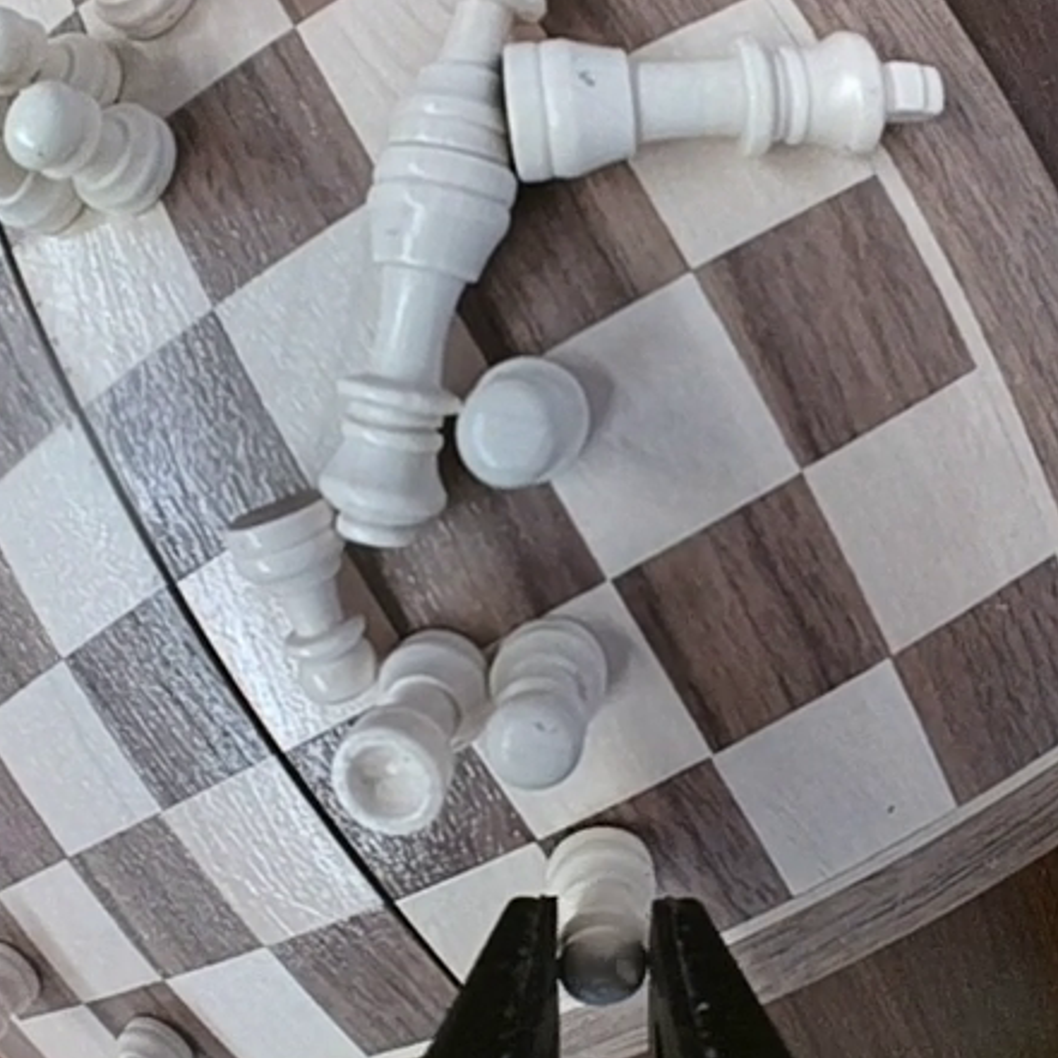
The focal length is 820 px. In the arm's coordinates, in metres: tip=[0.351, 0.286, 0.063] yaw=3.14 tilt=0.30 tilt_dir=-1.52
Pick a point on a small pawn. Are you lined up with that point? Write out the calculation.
Small pawn: pixel (116, 149)
Spot straight below the gripper: (603, 938)
Offset right in the image ≈ -0.063 m
Offset up in the image ≈ 0.103 m
Image right, in the arm's axes = (cos(yaw), sin(yaw)) = (cos(3.14), sin(3.14)) = (-1.000, 0.002)
Image up, in the arm's axes = (-sin(yaw), cos(yaw)) = (-0.002, -1.000)
Move = offset right × image right + offset up × image up = -0.063 × (-1.000, 0.002) + 0.103 × (-0.002, -1.000) = (0.063, -0.103) m
Target = tip + move = (0.351, 0.286) + (0.063, -0.103) = (0.414, 0.183) m
Distance to move = √(0.063² + (-0.103)²) = 0.121 m
Lined up (within 0.02 m)? 0.121 ≥ 0.02, so no
